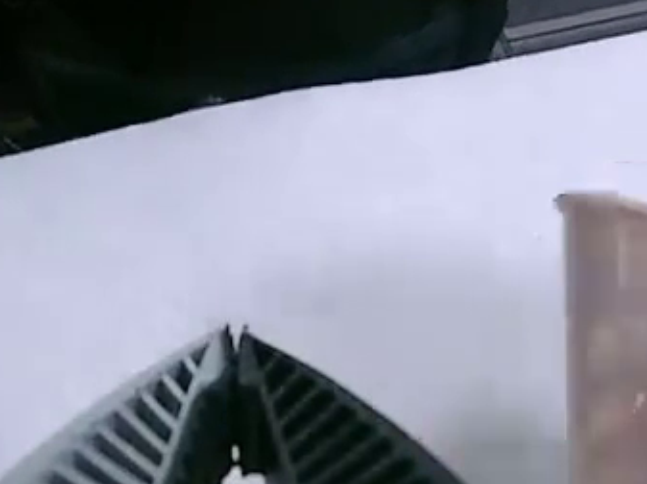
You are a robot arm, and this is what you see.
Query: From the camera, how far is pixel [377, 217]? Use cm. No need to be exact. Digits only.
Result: 32
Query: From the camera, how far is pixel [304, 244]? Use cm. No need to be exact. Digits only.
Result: 32
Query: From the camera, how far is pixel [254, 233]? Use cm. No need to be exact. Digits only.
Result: 32
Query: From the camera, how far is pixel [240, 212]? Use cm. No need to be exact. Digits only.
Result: 33
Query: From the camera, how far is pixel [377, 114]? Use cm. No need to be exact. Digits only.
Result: 34
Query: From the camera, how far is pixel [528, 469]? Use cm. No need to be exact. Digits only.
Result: 28
